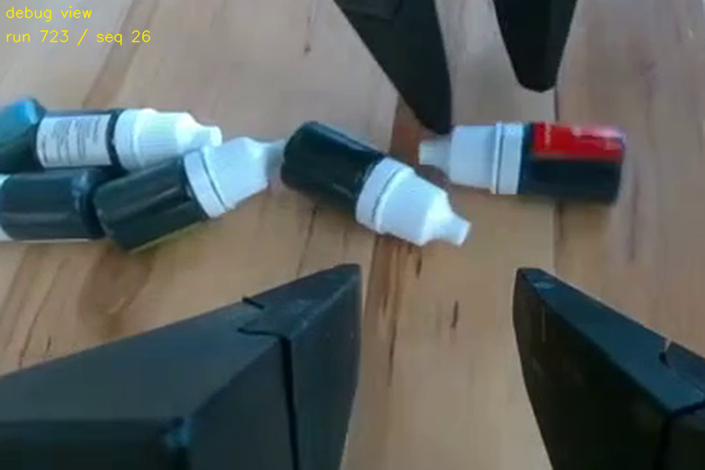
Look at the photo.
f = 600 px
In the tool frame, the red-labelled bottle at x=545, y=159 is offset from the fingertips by 1 inch right, 0 inches up and 2 inches forward.
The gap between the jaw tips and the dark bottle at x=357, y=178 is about 2 inches.
